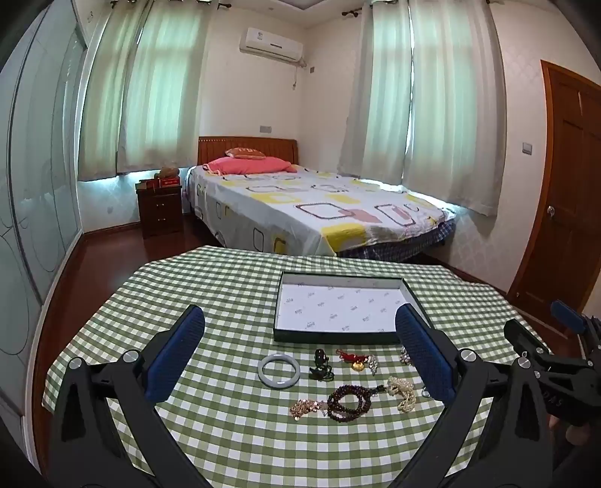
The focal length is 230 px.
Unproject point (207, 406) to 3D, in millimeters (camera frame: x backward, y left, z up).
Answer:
(-257, 136, -241)

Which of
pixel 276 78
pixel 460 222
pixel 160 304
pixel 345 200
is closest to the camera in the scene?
pixel 160 304

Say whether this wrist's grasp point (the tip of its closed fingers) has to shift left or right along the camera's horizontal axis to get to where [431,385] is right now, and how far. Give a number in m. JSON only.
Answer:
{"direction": "right", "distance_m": 0.052}

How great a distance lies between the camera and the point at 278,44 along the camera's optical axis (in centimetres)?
214.9

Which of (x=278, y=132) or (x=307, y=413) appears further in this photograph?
(x=278, y=132)

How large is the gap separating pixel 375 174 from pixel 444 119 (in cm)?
86.5

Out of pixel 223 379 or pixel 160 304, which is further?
pixel 160 304

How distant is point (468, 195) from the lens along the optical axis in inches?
56.68

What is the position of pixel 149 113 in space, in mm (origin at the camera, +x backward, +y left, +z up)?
(-1701, 1533, 1306)

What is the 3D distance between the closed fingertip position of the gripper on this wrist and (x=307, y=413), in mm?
255

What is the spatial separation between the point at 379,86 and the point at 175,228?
2.44 m

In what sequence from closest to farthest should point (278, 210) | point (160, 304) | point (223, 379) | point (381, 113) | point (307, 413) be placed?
point (307, 413) < point (223, 379) < point (160, 304) < point (278, 210) < point (381, 113)

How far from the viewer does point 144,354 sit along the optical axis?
0.212ft

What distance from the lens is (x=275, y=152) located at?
2.86 metres

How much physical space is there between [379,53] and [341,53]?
2.313ft

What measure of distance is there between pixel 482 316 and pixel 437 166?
1.50 metres

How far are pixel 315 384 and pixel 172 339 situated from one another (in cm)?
31.7

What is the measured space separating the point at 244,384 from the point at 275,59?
11.020 feet

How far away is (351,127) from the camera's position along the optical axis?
2.18 meters

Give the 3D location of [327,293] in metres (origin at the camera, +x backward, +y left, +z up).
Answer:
(-0.564, -0.066, -0.126)

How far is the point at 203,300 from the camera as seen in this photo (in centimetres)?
49.0

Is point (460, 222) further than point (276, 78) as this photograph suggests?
No

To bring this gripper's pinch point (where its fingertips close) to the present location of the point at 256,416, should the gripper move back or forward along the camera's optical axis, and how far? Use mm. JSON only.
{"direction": "forward", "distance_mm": 126}

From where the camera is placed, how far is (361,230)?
2.874 feet

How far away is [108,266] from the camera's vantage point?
1.36 meters

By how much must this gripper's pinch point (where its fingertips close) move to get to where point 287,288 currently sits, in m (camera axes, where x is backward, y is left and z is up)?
(-0.439, 0.033, -0.080)

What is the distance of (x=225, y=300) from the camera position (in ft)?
1.65
